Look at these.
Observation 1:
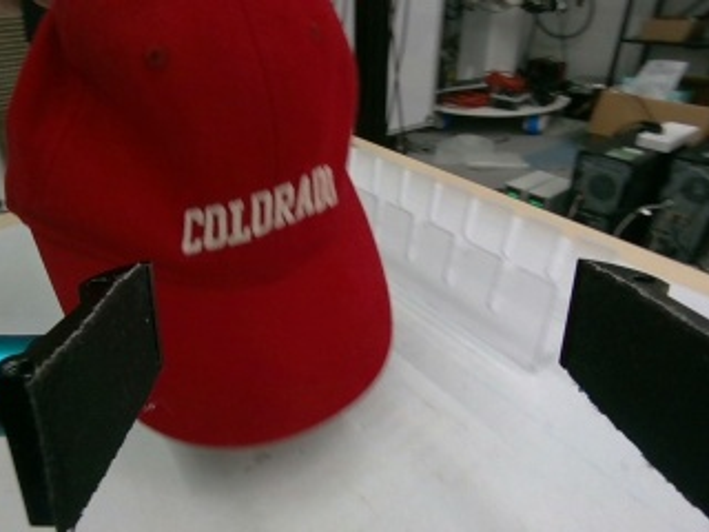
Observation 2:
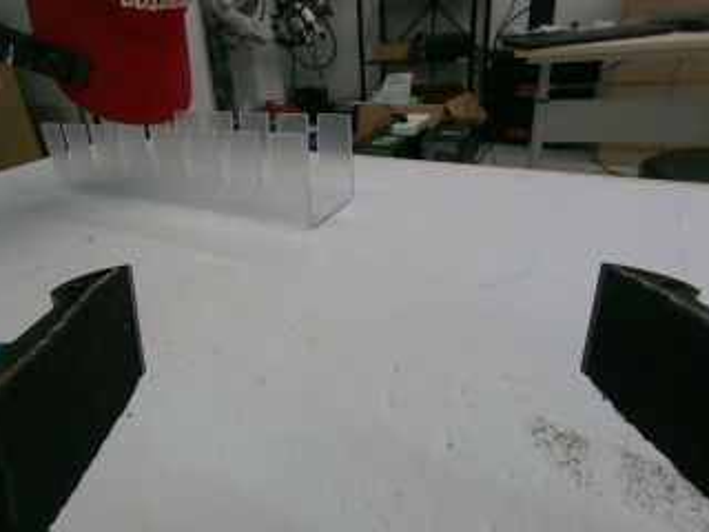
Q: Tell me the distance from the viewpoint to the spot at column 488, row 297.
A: ~0.249 meters
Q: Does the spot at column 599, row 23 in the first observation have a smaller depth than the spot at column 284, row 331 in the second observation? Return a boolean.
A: false
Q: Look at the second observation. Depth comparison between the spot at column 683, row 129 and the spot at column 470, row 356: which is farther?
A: the spot at column 683, row 129
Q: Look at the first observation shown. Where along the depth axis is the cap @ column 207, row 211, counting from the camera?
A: ~0.179 meters
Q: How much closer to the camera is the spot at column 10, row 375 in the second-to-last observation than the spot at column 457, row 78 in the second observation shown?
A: 2.908 meters
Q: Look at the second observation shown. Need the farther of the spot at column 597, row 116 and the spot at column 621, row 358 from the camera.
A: the spot at column 597, row 116
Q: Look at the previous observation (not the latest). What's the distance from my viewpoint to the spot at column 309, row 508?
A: ~0.230 meters
